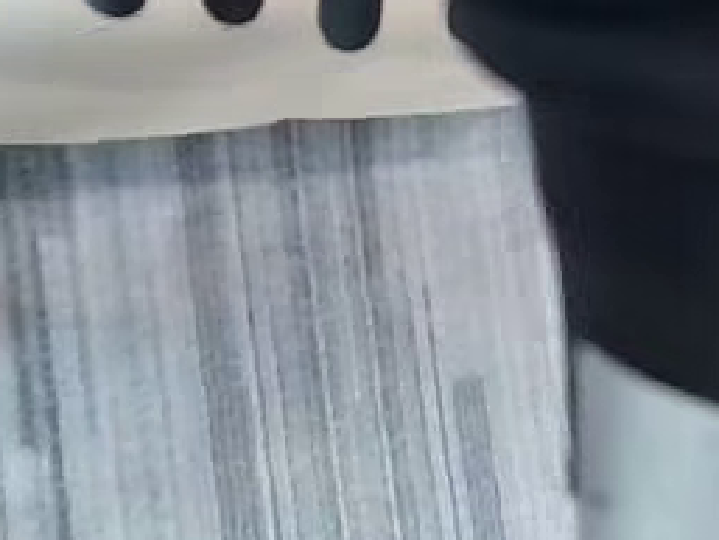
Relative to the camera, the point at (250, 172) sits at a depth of 0.59 m.
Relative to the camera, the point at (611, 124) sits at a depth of 0.07 m.
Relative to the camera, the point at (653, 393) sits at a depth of 0.08 m.
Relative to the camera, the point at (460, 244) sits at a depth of 0.66 m.
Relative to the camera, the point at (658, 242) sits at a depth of 0.08 m.
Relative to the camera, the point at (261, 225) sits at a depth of 0.60 m.
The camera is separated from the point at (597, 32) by 0.06 m.
